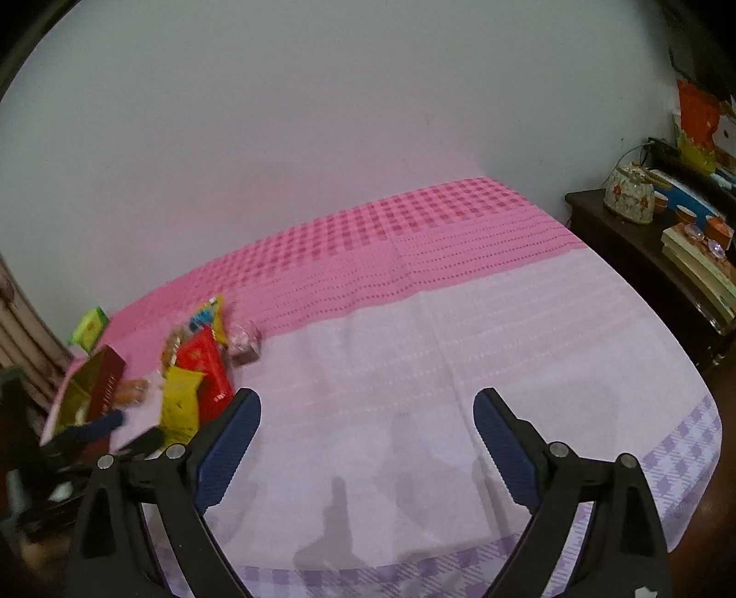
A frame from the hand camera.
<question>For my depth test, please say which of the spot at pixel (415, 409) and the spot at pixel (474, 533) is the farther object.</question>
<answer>The spot at pixel (415, 409).</answer>
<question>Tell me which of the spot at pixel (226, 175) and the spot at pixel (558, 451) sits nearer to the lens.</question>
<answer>The spot at pixel (558, 451).</answer>
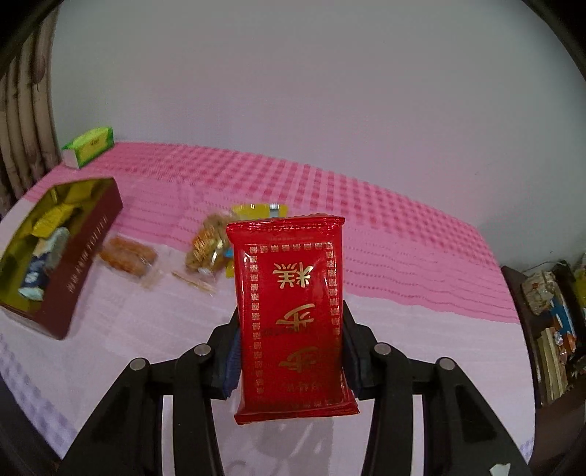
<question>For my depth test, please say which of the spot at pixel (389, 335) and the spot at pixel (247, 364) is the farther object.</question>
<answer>The spot at pixel (389, 335).</answer>
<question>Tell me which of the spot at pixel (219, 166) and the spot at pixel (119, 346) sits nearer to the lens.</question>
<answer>The spot at pixel (119, 346).</answer>
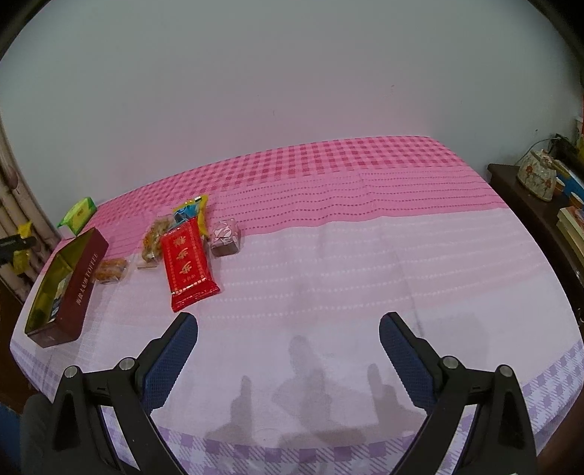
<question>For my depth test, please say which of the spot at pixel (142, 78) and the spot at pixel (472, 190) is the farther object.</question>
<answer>The spot at pixel (142, 78).</answer>
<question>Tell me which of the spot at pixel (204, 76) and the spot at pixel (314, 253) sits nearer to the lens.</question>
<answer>The spot at pixel (314, 253).</answer>
